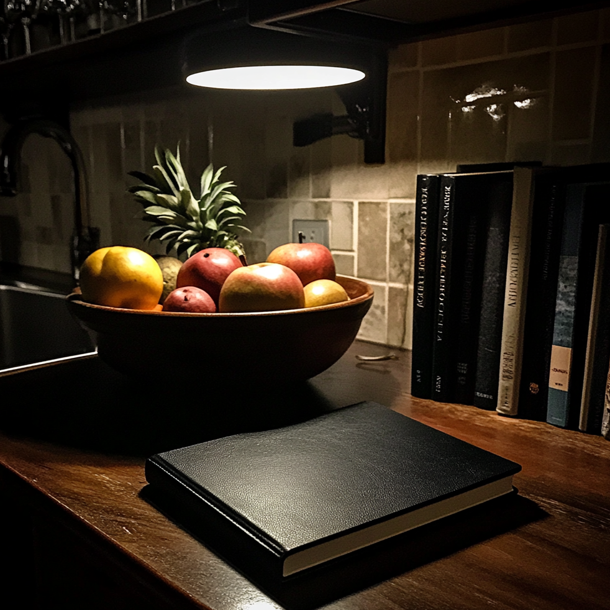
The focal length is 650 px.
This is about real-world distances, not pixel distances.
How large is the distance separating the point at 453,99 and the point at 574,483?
656 millimetres

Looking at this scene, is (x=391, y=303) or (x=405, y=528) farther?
(x=391, y=303)

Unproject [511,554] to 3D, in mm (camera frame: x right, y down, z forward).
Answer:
(167, 202, 529)

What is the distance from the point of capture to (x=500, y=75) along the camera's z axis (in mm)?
997

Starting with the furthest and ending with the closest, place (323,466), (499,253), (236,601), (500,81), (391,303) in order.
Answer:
(391,303), (500,81), (499,253), (323,466), (236,601)

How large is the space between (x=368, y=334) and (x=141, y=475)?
670mm

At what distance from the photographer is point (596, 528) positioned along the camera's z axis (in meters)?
0.57

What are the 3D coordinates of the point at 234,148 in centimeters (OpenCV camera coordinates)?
(-16, -35, 145)

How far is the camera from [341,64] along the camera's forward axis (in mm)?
884

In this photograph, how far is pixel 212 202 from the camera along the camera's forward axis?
1.10 metres

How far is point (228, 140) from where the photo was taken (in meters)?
1.46

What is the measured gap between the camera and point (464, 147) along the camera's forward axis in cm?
106

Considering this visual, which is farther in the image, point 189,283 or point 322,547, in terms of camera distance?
point 189,283

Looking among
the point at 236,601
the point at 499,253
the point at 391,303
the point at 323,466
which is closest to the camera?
the point at 236,601

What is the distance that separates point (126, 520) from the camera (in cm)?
58

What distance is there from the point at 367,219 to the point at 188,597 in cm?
86

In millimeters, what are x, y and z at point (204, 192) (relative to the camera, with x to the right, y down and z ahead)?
(-171, -190, 1105)

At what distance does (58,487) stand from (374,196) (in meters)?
0.77

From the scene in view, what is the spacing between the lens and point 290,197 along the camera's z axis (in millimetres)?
1349

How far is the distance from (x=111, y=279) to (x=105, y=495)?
330mm

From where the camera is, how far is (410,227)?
115 centimetres

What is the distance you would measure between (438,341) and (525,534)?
1.22ft

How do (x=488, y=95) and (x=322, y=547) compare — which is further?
(x=488, y=95)
